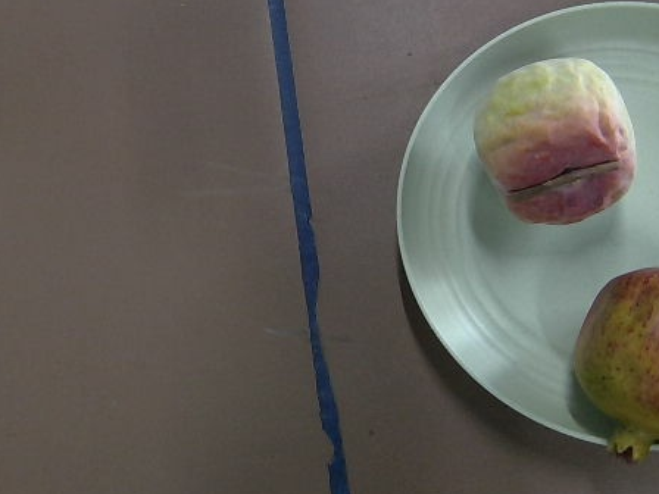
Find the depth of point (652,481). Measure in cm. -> ~34.7 centimeters
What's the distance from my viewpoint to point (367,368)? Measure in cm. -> ~37.8 centimeters
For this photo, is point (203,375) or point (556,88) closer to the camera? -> point (556,88)
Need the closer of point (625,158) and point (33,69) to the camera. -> point (625,158)
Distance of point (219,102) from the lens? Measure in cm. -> ~42.1 centimeters
